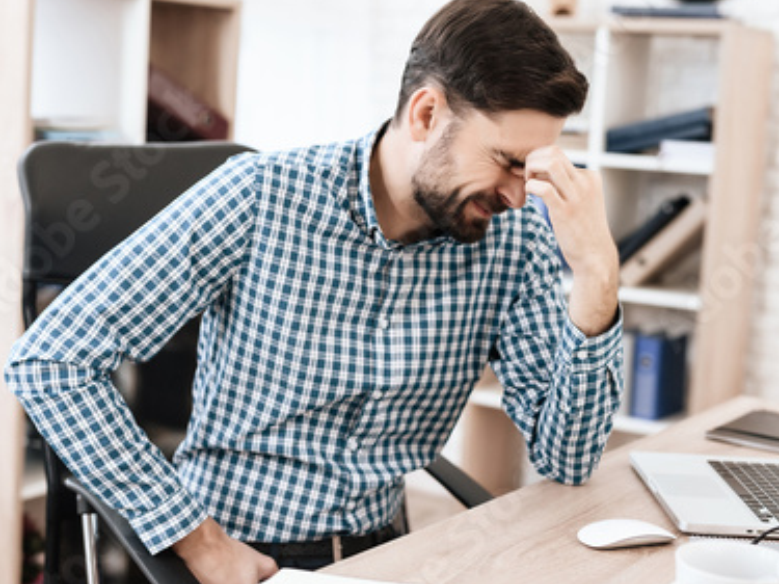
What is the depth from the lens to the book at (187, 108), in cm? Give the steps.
Edges: (146, 120), (228, 121)
Actual size across the line of sight ≈ 19.3 cm
Size in the image = sqrt((228 - 146)^2 + (121 - 120)^2) = 82 px
Focal length ≈ 1180 px
Depth = focal length * actual size / size in the image = 1180 * 19.3 / 82 = 277.7 cm
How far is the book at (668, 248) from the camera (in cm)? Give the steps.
Edges: (621, 284), (707, 205)
Actual size across the line of sight ≈ 32.9 cm
Size in the image = sqrt((707 - 621)^2 + (284 - 205)^2) = 117 px
Depth = focal length * actual size / size in the image = 1180 * 32.9 / 117 = 331.8 cm
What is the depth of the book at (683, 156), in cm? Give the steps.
Edges: (658, 154), (714, 158)
Actual size across the line of sight ≈ 15.5 cm
Size in the image = sqrt((714 - 658)^2 + (158 - 154)^2) = 56 px
Depth = focal length * actual size / size in the image = 1180 * 15.5 / 56 = 326.6 cm
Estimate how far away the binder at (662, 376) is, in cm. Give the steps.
Edges: (662, 333), (656, 420)
Actual size across the line of sight ≈ 24.7 cm
Size in the image = sqrt((662 - 656)^2 + (420 - 333)^2) = 87 px
Depth = focal length * actual size / size in the image = 1180 * 24.7 / 87 = 335.0 cm
